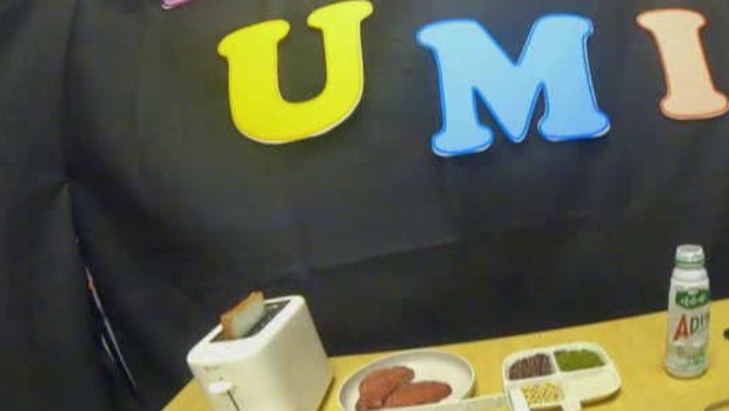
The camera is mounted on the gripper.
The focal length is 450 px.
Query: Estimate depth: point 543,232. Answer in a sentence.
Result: From the viewpoint of this photo, point 543,232 is 812 mm away.
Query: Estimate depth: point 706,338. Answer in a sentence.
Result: From the viewpoint of this photo, point 706,338 is 417 mm away.
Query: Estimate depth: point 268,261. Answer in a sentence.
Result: From the viewpoint of this photo, point 268,261 is 878 mm away.
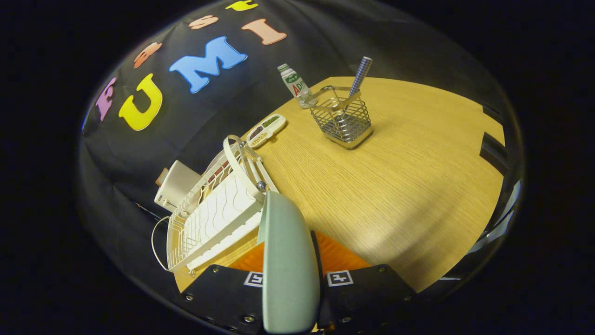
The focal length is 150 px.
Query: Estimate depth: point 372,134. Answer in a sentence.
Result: From the viewpoint of this photo, point 372,134 is 257 mm away.
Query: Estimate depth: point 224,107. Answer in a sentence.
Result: From the viewpoint of this photo, point 224,107 is 626 mm away.
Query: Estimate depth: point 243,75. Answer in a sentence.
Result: From the viewpoint of this photo, point 243,75 is 577 mm away.
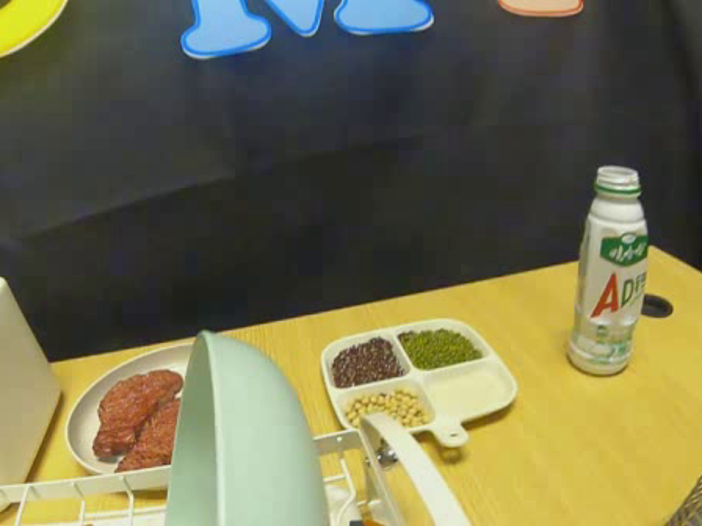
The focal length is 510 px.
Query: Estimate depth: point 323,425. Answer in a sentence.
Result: From the viewpoint of this photo, point 323,425 is 410 mm away.
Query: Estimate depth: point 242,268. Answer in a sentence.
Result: From the viewpoint of this photo, point 242,268 is 679 mm away.
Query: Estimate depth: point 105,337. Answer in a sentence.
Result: From the viewpoint of this photo, point 105,337 is 642 mm away.
